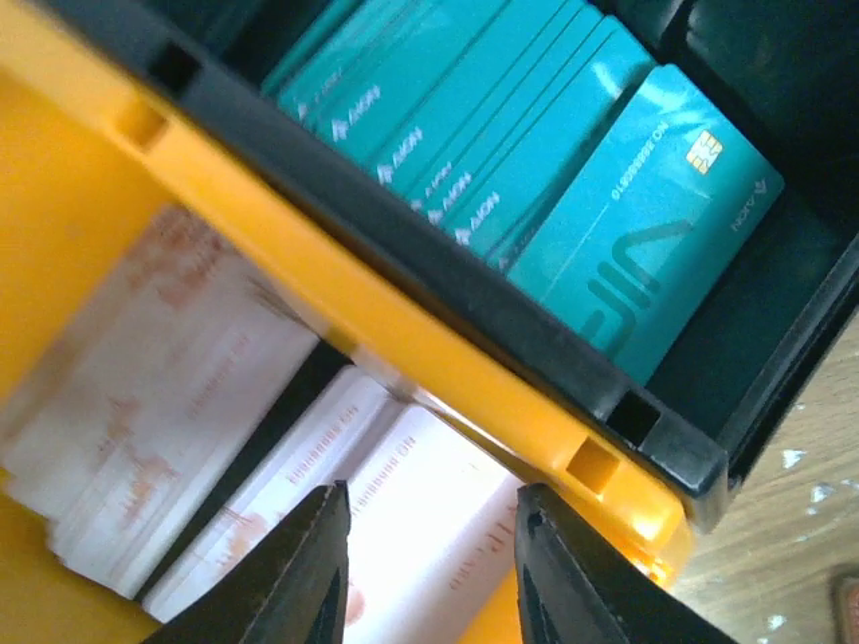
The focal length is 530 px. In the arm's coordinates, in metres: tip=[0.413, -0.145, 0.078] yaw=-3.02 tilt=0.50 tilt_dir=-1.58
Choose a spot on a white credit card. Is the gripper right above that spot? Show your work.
White credit card: pixel (309, 456)
Spot straight below the gripper: (417, 459)
Gap right in the image ≈ -0.030 m
Gap up in the image ≈ 0.002 m
Image right, in the arm's axes = (cos(yaw), sin(yaw)) = (cos(-3.02), sin(-3.02)) = (-0.993, -0.121)
Image up, in the arm's axes = (-sin(yaw), cos(yaw)) = (0.121, -0.993)
Move = gap right × image right + gap up × image up = -0.030 × (-0.993, -0.121) + 0.002 × (0.121, -0.993) = (0.030, 0.002) m
Target = tip + move = (0.413, -0.145) + (0.030, 0.002) = (0.443, -0.143) m
Distance to move = √(0.030² + 0.002²) = 0.030 m
Lined up (within 0.02 m)? 0.030 ≥ 0.02, so no
